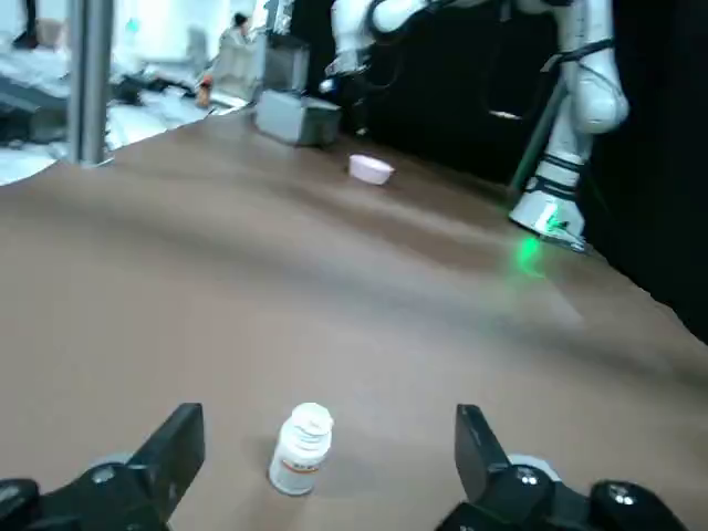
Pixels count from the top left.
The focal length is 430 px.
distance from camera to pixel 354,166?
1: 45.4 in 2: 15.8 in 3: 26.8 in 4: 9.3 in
1
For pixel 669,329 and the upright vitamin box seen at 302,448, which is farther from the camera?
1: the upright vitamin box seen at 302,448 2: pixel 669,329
2
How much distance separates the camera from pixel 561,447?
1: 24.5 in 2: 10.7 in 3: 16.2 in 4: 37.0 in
3
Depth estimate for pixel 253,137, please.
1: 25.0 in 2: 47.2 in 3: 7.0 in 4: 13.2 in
2
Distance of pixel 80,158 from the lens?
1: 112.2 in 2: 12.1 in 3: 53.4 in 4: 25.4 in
4
